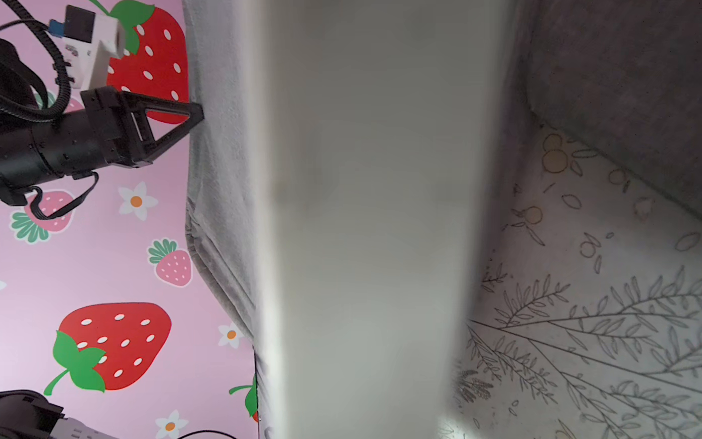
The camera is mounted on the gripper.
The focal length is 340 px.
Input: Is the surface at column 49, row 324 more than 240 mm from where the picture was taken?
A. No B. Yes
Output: B. Yes
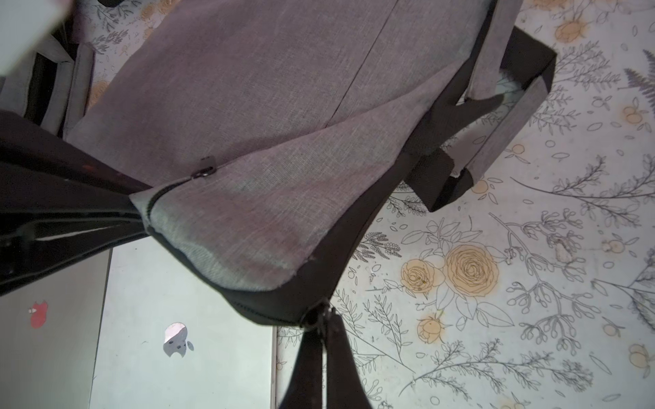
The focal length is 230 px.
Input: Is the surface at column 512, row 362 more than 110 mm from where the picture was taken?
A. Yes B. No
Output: A. Yes
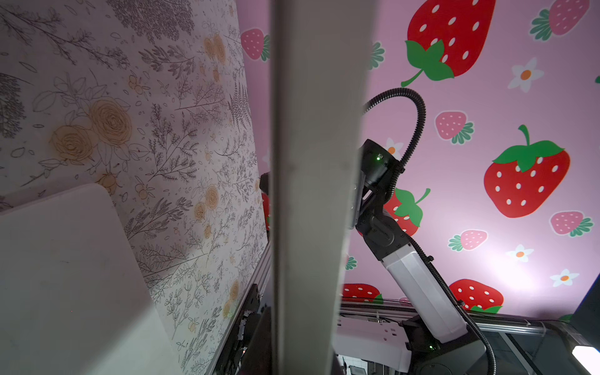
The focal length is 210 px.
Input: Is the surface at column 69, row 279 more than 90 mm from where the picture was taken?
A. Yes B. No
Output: A. Yes
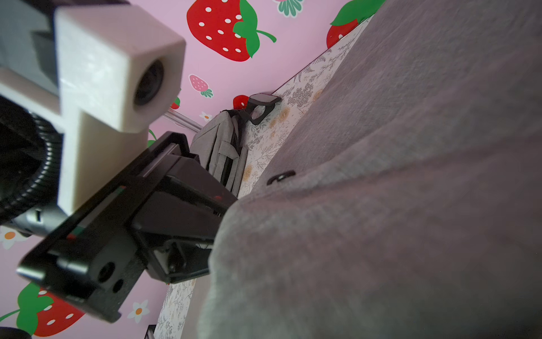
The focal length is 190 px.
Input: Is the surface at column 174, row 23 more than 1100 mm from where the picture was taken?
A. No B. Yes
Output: A. No
